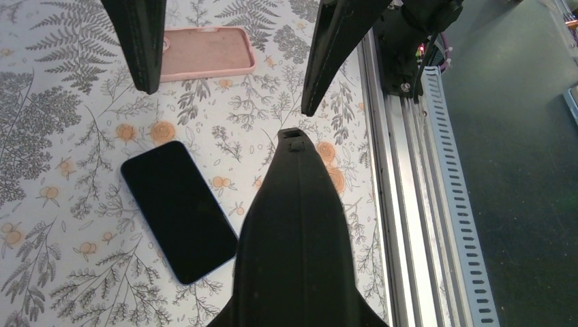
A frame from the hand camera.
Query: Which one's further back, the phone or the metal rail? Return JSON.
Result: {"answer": "metal rail"}
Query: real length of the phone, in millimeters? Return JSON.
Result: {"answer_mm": 146}
